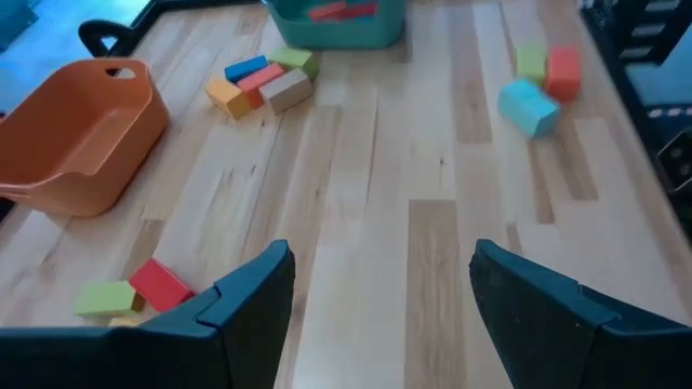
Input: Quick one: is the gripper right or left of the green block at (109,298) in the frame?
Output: right
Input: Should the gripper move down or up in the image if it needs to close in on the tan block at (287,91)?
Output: up
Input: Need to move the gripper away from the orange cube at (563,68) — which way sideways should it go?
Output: left
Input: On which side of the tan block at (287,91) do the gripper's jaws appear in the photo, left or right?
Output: right
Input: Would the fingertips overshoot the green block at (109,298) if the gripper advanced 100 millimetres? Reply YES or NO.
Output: NO
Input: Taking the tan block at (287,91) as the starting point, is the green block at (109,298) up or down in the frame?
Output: down
